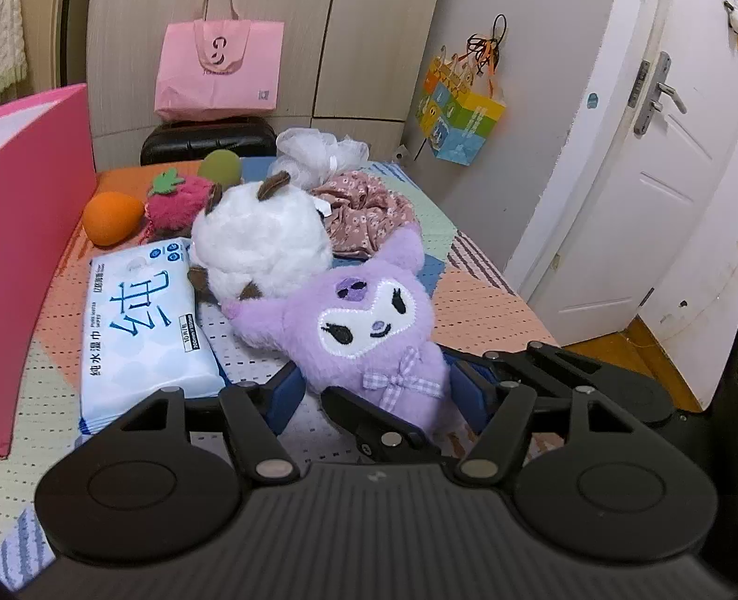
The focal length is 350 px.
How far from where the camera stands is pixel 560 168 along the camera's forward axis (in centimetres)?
61.2

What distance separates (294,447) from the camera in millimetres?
142

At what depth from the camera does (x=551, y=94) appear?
56.7 cm

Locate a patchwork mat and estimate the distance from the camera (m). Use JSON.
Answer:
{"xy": [488, 301], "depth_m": 0.247}

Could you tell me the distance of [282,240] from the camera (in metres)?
0.157

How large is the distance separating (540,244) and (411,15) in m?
0.802

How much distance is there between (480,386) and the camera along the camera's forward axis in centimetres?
11.0

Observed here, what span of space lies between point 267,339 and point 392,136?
1159 millimetres

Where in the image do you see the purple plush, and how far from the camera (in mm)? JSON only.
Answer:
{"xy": [366, 325], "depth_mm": 135}

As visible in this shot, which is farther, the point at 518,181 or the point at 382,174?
the point at 518,181

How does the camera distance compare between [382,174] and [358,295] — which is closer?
[358,295]

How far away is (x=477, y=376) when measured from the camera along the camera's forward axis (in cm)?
11.9

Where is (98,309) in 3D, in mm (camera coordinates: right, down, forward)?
(-144, 6, 145)

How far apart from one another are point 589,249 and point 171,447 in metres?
0.982

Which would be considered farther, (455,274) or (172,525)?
(455,274)

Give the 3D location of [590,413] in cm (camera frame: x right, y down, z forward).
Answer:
(6.1, 3.2, 7.9)

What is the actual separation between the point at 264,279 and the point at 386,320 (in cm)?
6.2

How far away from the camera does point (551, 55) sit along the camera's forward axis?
1.747 ft

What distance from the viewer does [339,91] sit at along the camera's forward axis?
93.6 centimetres
